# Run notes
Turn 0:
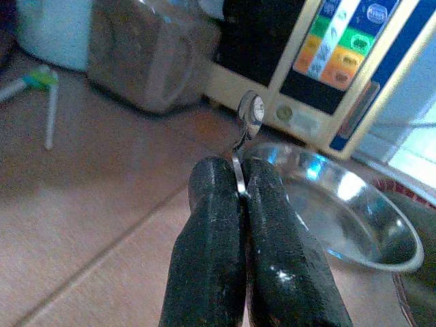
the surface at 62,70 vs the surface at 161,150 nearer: The surface at 161,150.
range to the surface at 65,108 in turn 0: 0.256 metres.
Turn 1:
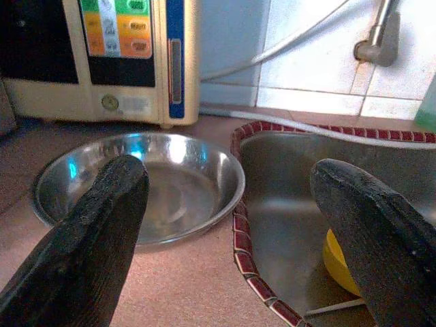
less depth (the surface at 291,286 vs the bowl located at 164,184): The bowl located at 164,184.
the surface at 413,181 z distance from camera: 0.441 metres.
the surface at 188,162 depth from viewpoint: 0.282 metres.
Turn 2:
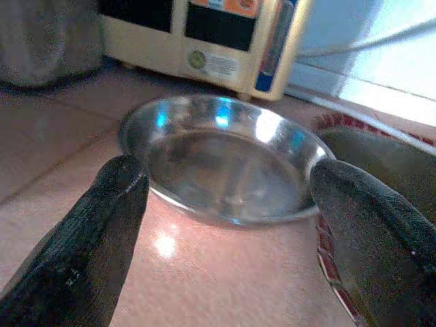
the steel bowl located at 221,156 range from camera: 0.238 metres.
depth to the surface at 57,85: 0.274 metres.
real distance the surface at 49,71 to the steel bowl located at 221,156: 0.174 metres.
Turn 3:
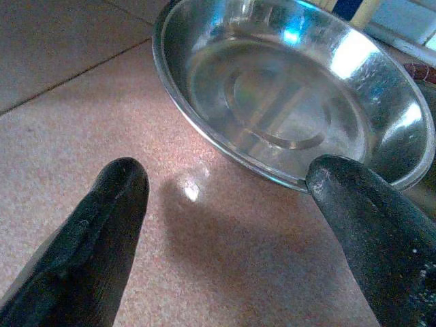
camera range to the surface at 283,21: 0.202 metres.
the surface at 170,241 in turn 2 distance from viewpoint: 0.160 metres.
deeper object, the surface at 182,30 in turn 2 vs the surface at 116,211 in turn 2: The surface at 182,30 in turn 2.
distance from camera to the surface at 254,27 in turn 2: 0.267 metres.
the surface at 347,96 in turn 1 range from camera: 0.475 metres.
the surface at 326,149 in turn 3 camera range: 0.164 metres.
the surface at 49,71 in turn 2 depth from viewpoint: 0.248 metres.
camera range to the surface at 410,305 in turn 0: 0.206 metres.
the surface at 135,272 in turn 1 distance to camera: 0.177 metres.
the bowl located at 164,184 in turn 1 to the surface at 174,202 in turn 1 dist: 0.028 metres.
